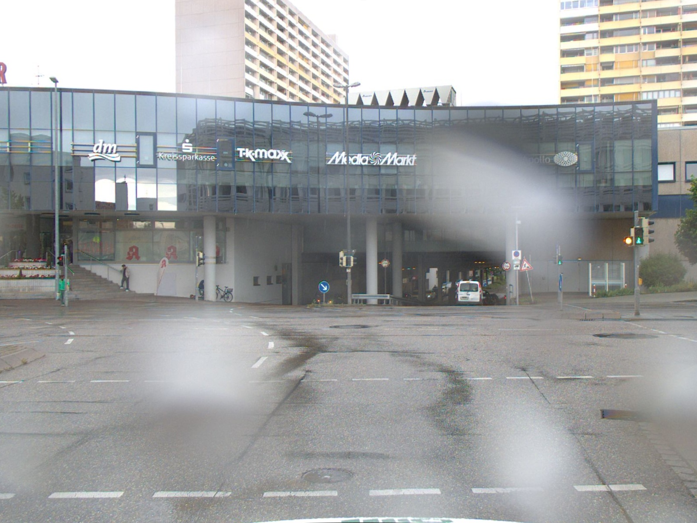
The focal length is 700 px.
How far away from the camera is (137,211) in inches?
1692

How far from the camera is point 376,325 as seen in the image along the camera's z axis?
64.9 feet

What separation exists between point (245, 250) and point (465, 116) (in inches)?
718

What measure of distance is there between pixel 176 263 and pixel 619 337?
38.0m

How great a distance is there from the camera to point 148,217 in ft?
158

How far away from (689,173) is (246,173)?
117 ft

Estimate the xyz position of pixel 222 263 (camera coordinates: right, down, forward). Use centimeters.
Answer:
(-883, 16, 4956)

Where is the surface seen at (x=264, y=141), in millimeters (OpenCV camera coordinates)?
(-5490, -7467, 45912)

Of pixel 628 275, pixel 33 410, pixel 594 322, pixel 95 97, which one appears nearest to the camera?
pixel 33 410

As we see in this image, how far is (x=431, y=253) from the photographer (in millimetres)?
67460

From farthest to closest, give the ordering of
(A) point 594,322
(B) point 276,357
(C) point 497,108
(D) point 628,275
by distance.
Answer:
(D) point 628,275, (C) point 497,108, (A) point 594,322, (B) point 276,357

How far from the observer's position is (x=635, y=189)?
46093 mm

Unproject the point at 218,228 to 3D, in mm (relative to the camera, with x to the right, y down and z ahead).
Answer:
(-9084, -2193, 49432)

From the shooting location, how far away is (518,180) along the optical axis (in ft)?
155

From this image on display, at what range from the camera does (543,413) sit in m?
7.16

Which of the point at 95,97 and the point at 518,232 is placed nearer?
the point at 95,97

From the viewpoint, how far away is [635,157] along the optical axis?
151ft

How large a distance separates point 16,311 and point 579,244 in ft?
129

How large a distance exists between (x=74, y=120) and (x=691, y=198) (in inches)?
1591

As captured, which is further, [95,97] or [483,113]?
[483,113]

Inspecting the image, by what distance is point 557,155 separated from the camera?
4675cm

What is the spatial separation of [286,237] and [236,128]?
613 inches

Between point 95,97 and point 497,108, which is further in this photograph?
point 497,108
